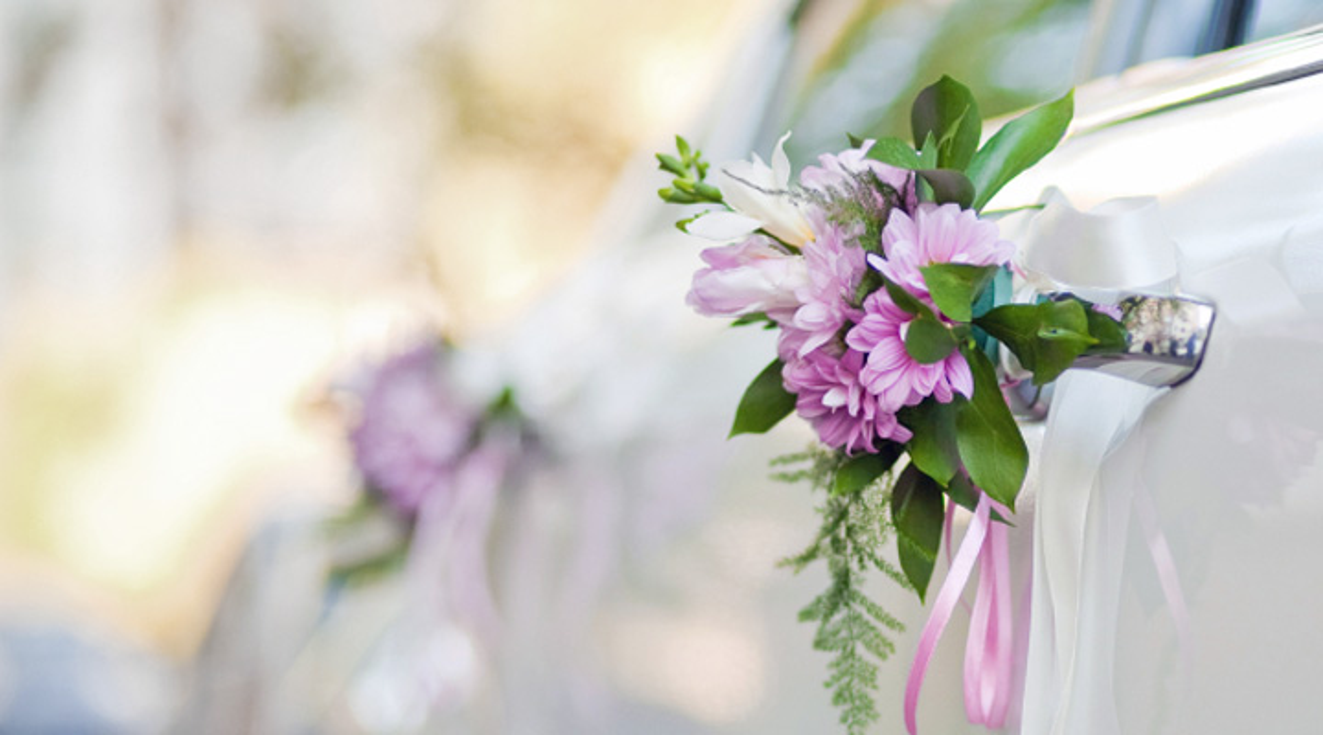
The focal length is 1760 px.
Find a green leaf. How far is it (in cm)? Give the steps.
Position in the image: (991, 434)
Edge pixels: (971, 344), (1006, 506)
Apparent size = √((1006 - 971)² + (506 - 344)²) = 166 px
Real size ≈ 5.8 cm
Depth = focal length · real size / apparent size = 1760 · 5.8 / 166 = 61.5 cm
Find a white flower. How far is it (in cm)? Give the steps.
Position in the image: (756, 203)
Edge pixels: (689, 223), (789, 193)
Apparent size = √((789 - 689)² + (223 - 193)²) = 104 px
Real size ≈ 3.9 cm
Depth = focal length · real size / apparent size = 1760 · 3.9 / 104 = 66.0 cm
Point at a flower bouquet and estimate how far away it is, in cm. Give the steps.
Position in the image: (429, 474)
Edge pixels: (421, 342), (454, 610)
Apparent size = √((454 - 421)² + (610 - 342)²) = 270 px
Real size ≈ 18.5 cm
Depth = focal length · real size / apparent size = 1760 · 18.5 / 270 = 120.6 cm
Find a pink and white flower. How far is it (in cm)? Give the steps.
Position in the image: (938, 243)
Edge pixels: (870, 256), (1013, 243)
Apparent size = √((1013 - 870)² + (256 - 243)²) = 144 px
Real size ≈ 5.1 cm
Depth = focal length · real size / apparent size = 1760 · 5.1 / 144 = 62.3 cm
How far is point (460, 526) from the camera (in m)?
1.158
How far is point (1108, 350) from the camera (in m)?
0.604
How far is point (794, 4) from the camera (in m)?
1.278
